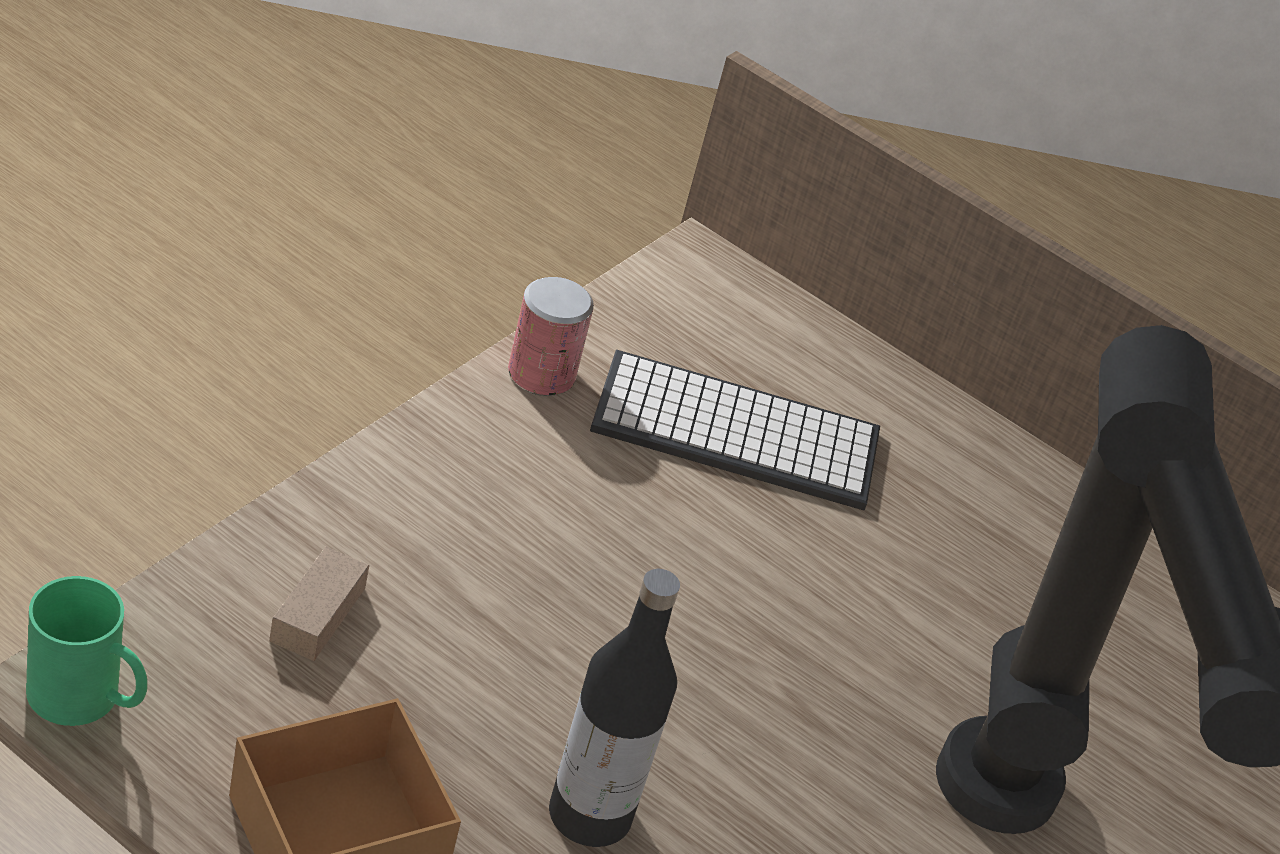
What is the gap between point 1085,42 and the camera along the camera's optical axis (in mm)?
4266

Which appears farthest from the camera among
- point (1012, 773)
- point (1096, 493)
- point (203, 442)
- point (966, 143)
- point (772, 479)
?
point (966, 143)

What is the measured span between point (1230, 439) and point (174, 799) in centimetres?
114.8

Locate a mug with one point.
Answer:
(79,668)

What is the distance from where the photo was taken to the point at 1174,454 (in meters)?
1.761

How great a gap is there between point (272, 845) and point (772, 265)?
3.483 feet

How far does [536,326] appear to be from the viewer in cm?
232.5

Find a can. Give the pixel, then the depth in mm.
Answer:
[550,336], 2326 mm

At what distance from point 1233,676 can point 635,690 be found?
1.567ft

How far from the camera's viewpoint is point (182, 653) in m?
2.029

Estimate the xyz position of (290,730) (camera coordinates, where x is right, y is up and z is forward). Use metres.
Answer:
(-0.296, -0.257, 1.895)

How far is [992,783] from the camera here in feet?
6.778

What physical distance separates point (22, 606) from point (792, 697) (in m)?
1.352

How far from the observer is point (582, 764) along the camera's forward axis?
190.4cm

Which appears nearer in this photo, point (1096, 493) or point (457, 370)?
point (1096, 493)

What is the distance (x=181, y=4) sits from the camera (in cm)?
419.9

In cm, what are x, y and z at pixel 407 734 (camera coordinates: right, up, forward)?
(-20.0, -26.4, 192.6)

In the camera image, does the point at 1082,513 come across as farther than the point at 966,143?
No

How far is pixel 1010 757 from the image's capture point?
201.4 centimetres
